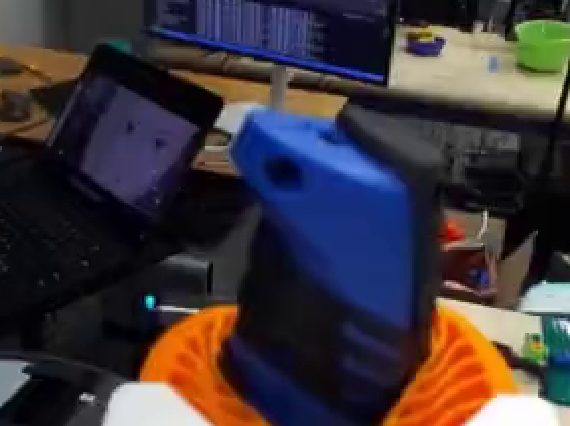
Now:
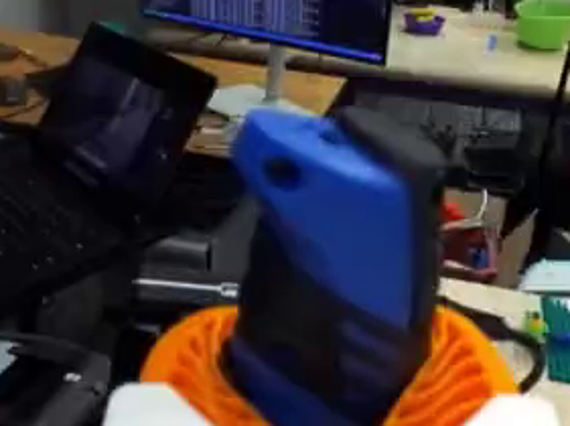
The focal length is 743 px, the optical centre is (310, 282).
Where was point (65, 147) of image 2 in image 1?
[69, 162]
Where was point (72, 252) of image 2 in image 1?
[77, 269]
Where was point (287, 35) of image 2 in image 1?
[290, 55]
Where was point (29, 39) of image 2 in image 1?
[35, 55]
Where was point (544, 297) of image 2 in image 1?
[544, 319]
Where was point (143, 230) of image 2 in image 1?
[147, 247]
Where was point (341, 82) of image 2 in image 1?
[343, 100]
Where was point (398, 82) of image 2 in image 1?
[399, 102]
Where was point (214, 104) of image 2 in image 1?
[219, 123]
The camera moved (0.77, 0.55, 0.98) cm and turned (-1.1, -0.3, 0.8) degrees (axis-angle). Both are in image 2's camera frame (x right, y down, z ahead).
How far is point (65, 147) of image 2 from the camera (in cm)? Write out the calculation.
Match in image 1: (69, 162)
Lens distortion: small
With the camera's turn undone = (69, 162) rotated by (1.1, 0.3, -0.8) degrees = (71, 151)
Shift in x = 71 − 65 = 6 px, too small to triangulate
Depth ≈ 106.7 cm
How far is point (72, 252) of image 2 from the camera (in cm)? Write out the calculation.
Match in image 1: (77, 269)
Lens distortion: small
With the camera's turn undone = (77, 269) rotated by (1.1, 0.3, -0.8) degrees = (81, 258)
Shift in x = 81 − 72 = 9 px, too small to triangulate
Depth ≈ 89.5 cm
